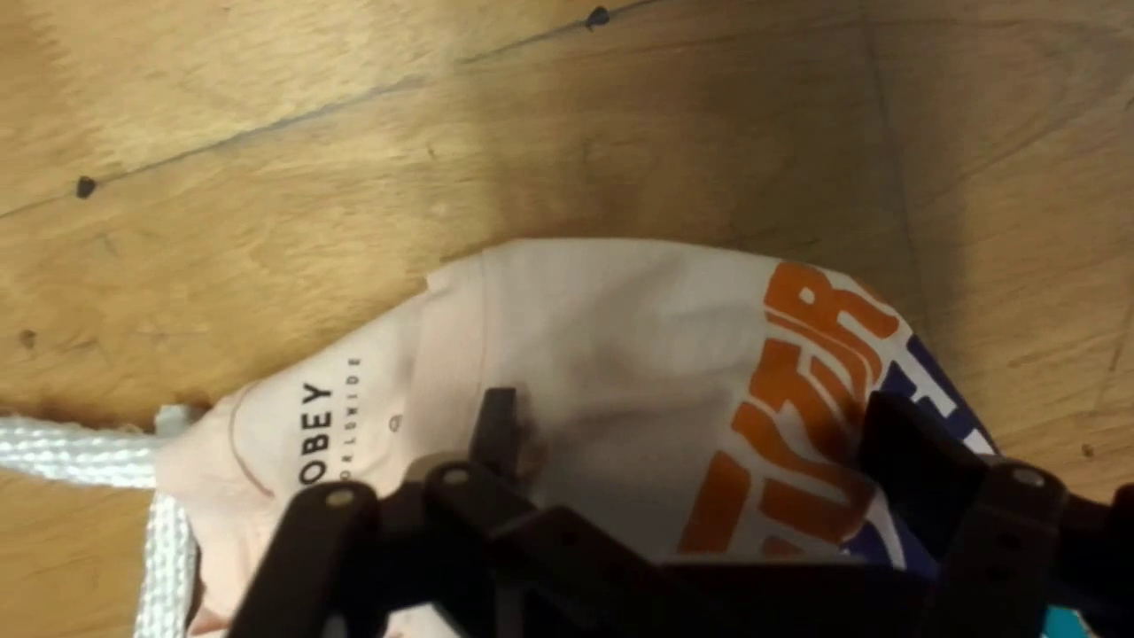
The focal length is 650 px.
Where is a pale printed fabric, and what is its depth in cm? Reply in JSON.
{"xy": [695, 360], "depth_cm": 15.5}
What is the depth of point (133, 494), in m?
0.197
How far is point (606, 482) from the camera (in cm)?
14.6
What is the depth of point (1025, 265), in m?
0.191
